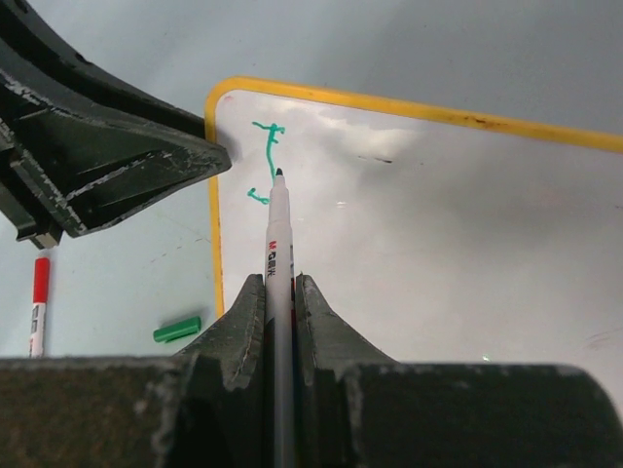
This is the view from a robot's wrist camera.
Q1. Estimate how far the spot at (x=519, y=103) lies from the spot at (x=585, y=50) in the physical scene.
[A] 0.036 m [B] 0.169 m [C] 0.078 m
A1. C

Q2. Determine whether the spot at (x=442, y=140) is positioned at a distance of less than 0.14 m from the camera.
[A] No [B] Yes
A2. A

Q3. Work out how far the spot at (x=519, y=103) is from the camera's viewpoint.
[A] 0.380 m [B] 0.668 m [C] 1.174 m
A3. A

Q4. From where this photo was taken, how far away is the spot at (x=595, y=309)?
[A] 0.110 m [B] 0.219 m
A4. B

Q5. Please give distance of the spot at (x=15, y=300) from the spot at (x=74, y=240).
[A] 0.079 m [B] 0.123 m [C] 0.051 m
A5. A

